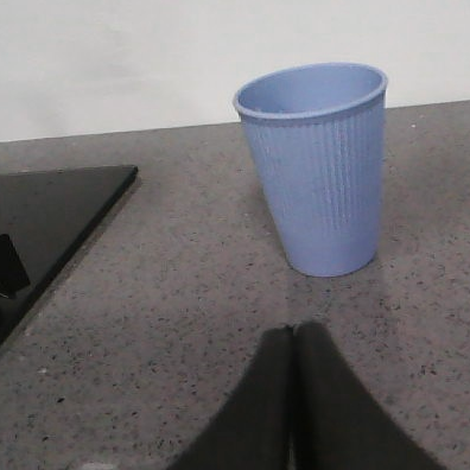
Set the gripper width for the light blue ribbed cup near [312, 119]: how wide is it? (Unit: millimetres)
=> 65 mm
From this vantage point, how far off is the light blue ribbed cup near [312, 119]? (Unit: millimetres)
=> 271 mm
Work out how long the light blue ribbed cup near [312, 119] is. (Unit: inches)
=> 4.8 in
